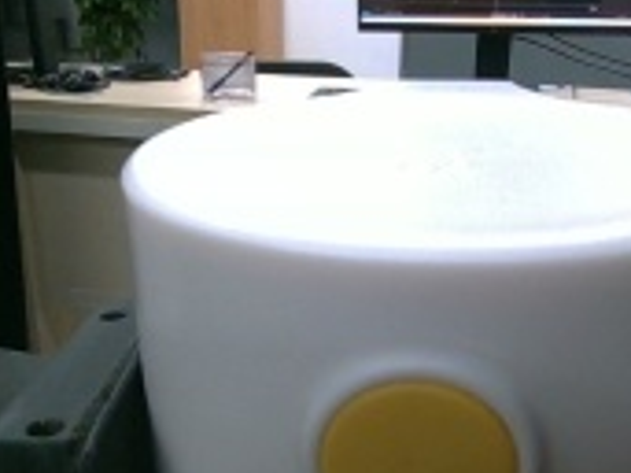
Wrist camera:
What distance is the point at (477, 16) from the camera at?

172 cm

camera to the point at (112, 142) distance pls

167 cm

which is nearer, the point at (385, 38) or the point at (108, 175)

the point at (108, 175)

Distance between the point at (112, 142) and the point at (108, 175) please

7 cm

